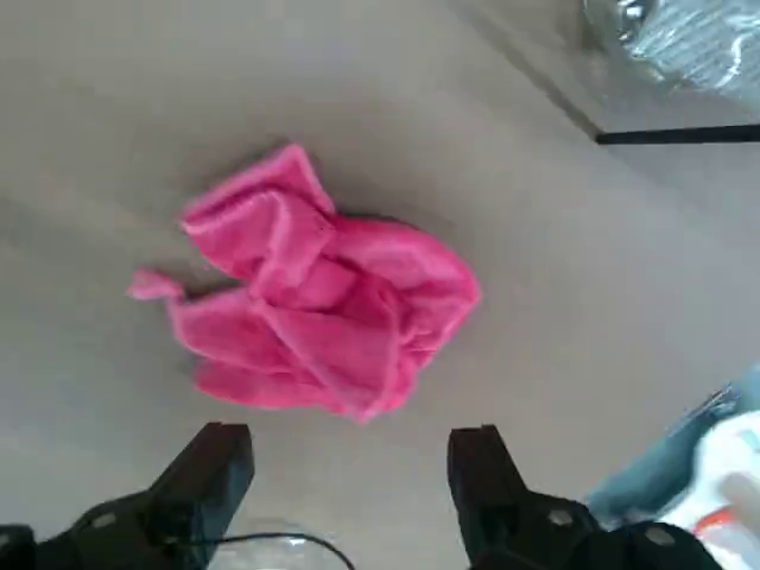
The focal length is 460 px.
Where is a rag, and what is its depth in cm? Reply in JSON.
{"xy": [322, 309], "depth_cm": 22.9}
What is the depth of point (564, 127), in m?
0.223
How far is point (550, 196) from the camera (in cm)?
24.0
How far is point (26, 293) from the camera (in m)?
0.234
